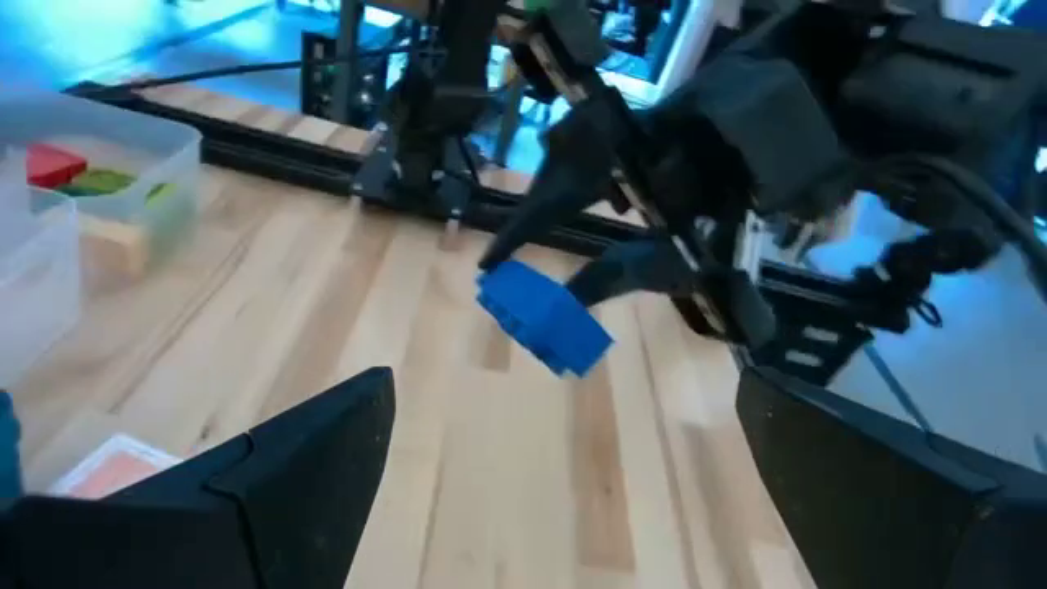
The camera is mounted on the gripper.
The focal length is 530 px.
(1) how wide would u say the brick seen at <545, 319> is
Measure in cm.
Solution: ~2.6 cm
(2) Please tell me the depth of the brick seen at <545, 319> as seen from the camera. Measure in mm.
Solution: ~189 mm
